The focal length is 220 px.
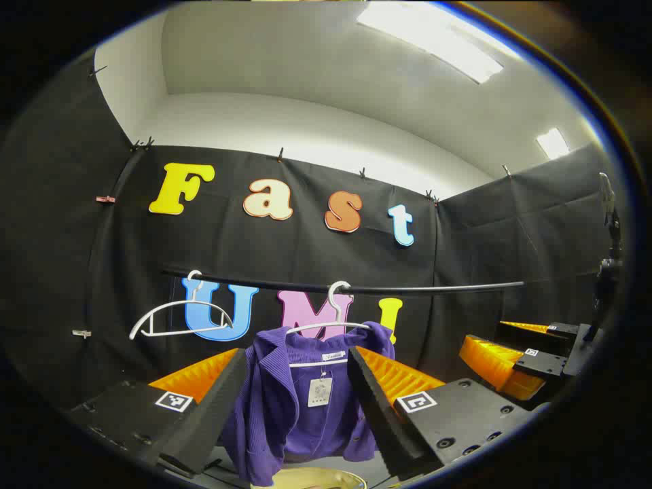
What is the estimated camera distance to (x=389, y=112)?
1.82 m

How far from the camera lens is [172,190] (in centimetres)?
80.1

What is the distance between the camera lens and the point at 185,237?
78.4 cm

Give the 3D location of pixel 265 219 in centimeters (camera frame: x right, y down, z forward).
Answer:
(-26.7, -12.7, 94.0)

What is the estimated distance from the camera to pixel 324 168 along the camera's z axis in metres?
1.15

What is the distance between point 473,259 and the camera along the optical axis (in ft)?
3.05

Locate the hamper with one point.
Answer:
(316, 479)

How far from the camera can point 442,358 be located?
889mm

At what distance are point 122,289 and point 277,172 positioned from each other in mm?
1002

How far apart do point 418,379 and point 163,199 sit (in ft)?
3.62

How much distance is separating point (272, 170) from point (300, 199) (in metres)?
0.24

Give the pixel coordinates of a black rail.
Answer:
[407,290]

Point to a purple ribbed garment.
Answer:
(299, 400)

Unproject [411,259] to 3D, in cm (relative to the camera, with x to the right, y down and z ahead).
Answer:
(45.9, 8.6, 110.1)

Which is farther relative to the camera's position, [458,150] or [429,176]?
[458,150]

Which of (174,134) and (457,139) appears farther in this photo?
(457,139)

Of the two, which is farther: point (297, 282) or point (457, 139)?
point (457, 139)

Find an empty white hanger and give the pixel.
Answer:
(180, 322)

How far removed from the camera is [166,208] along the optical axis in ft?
2.54

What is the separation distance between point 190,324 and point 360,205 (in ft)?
3.42

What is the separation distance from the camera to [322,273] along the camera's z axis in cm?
96.5
